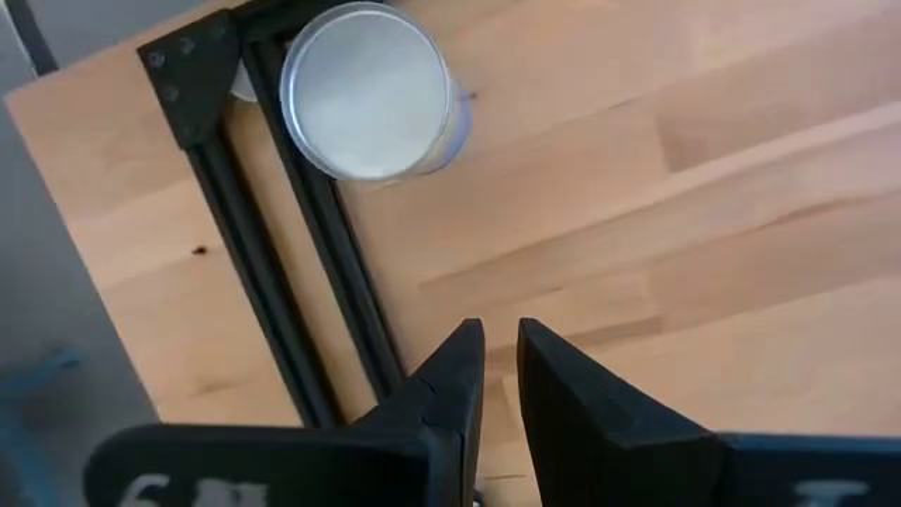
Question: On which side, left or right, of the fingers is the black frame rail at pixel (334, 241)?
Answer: That's left.

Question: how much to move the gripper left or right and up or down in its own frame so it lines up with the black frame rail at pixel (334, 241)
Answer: The gripper should go 84 mm to the left and 30 mm down.

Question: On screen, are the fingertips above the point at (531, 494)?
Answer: Yes.

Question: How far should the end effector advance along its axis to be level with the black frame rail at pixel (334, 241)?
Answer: The black frame rail at pixel (334, 241): 167 mm.

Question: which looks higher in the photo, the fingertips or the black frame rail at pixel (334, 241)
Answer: In the photo, the black frame rail at pixel (334, 241) appears higher than the fingertips.

